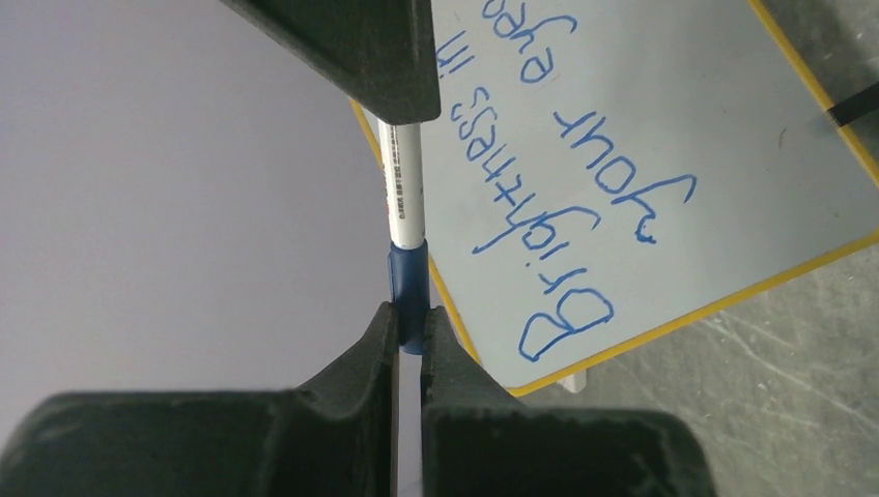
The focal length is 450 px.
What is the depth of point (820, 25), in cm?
28.6
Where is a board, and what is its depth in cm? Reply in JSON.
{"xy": [648, 180], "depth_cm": 30.2}
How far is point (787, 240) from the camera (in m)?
0.28
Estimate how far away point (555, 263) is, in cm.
31.8
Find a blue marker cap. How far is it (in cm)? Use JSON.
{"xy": [407, 261], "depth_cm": 13.0}
